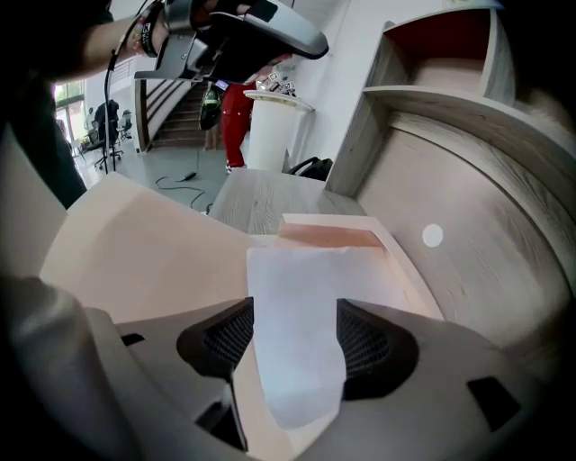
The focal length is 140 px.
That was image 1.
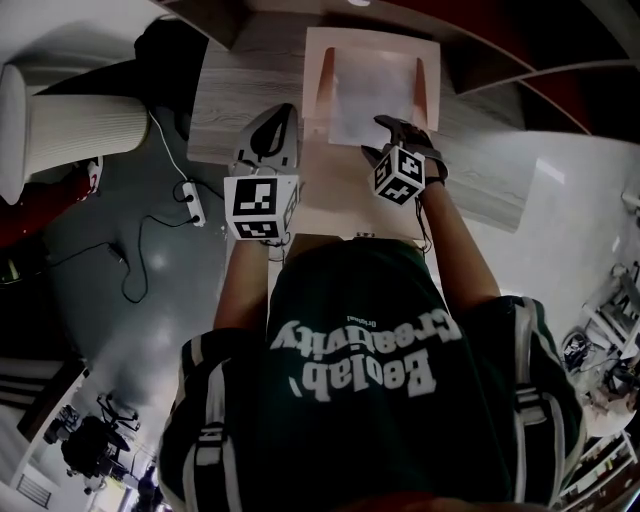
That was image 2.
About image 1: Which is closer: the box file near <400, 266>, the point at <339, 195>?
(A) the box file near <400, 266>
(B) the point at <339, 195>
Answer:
A
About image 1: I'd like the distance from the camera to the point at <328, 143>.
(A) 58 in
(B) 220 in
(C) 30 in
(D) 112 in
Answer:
C
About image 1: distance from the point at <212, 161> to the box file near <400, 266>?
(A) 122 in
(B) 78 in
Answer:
B
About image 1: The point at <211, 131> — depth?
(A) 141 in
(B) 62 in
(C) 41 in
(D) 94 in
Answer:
B
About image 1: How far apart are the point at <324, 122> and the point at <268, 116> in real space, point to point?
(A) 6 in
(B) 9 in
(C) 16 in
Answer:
C
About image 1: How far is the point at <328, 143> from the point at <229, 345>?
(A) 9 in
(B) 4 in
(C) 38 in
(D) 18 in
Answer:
C
